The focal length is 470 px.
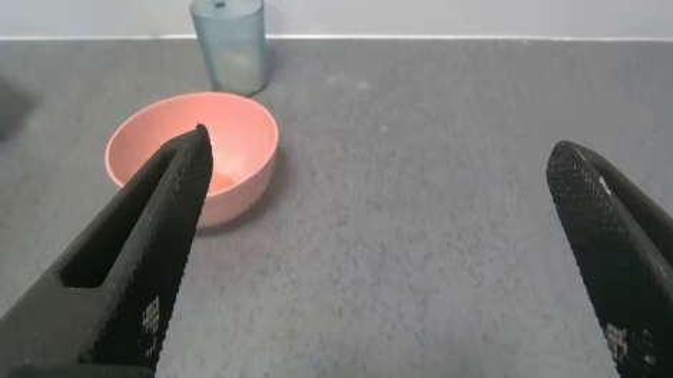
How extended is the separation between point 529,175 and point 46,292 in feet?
1.552

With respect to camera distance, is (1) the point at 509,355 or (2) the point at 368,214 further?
(2) the point at 368,214

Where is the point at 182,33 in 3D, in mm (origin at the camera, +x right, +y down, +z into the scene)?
(-236, -239, 705)

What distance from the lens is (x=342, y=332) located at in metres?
0.353

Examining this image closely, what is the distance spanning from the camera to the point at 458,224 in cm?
43.0

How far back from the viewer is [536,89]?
595 mm

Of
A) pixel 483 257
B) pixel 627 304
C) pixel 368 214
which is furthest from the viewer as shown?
pixel 368 214

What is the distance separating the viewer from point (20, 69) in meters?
0.643

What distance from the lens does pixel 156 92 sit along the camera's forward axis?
23.50 inches

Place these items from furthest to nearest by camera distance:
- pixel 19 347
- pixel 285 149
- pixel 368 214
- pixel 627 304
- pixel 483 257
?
1. pixel 285 149
2. pixel 368 214
3. pixel 483 257
4. pixel 627 304
5. pixel 19 347

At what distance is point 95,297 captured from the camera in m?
0.072

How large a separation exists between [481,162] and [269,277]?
0.254 meters

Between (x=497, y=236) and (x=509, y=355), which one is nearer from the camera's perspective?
(x=509, y=355)

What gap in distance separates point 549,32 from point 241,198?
0.560 metres

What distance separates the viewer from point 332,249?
1.343 ft

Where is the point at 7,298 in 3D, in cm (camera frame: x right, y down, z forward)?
(-26.5, 8.8, 37.7)

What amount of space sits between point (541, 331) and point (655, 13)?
581 mm

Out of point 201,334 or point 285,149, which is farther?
point 285,149

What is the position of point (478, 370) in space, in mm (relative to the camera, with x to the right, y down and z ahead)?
(100, 127, 330)

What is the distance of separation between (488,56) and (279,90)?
30.6cm

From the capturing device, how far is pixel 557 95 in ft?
1.914

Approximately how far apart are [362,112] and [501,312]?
0.290 meters

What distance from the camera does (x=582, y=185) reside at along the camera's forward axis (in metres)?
0.103
